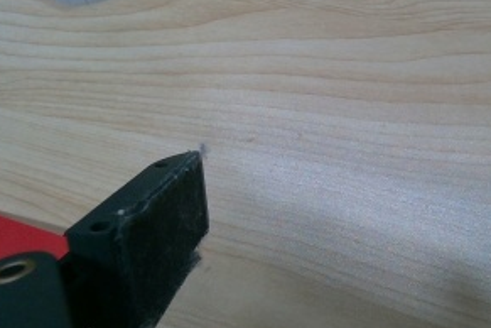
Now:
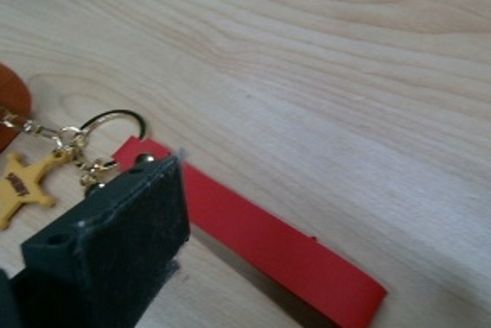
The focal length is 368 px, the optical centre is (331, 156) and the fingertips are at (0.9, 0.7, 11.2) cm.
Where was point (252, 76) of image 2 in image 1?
[19, 102]
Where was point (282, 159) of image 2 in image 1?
[47, 170]
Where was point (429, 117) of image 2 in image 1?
[188, 99]
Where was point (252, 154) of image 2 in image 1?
[16, 173]
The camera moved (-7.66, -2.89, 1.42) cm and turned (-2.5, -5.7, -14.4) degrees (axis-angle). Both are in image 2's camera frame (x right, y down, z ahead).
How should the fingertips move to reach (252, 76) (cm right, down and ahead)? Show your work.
In image 1: (19, 102)
Lens distortion: small
Corrected for the turn = (19, 102) rotated by (2.5, 5.7, 14.4) degrees = (97, 23)
Parallax in x = 97 − 252 = -155 px
Pixels from centre = 97 − 331 = -234 px
Depth = (focal length × move right − pixels from centre × move ahead) ÷ parallax = (368 × (-7.66) − (-234) × 1.42) ÷ (-155) = (-2818.88 − (-332.28)) ÷ (-155) = -2486.6 ÷ (-155) = 16.0 cm
Right of the camera = (x − centre x) × depth ÷ focal length = (252 − 331) × 16.0 ÷ 368 = -3.4 cm
Down from the camera = (y − centre y) × depth ÷ focal length = (76 − 156) × 16.0 ÷ 368 = -3.5 cm
From the fingertips = (right, down, depth) − fingertips = (-3.4, -3.5, 16.0) − (0.9, 0.7, 11.2) = (-4.3, -4.2, 4.8) cm
If I closed now, would that point be between the fingertips? no
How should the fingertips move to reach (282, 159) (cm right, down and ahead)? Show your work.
In image 1: (47, 170)
Lens distortion: small
Corrected for the turn = (47, 170) rotated by (2.5, 5.7, 14.4) degrees = (107, 92)
Parallax in x = 107 − 282 = -175 px
Pixels from centre = 107 − 331 = -224 px
Depth = (focal length × move right − pixels from centre × move ahead) ÷ parallax = (368 × (-7.66) − (-224) × 1.42) ÷ (-175) = (-2818.88 − (-318.08)) ÷ (-175) = -2500.8 ÷ (-175) = 14.3 cm
Right of the camera = (x − centre x) × depth ÷ focal length = (282 − 331) × 14.3 ÷ 368 = -1.9 cm
Down from the camera = (y − centre y) × depth ÷ focal length = (159 − 156) × 14.3 ÷ 368 = 0.1 cm
From the fingertips = (right, down, depth) − fingertips = (-1.9, 0.1, 14.3) − (0.9, 0.7, 11.2) = (-2.8, -0.6, 3.1) cm
If I closed now, would that point be between the fingertips? no
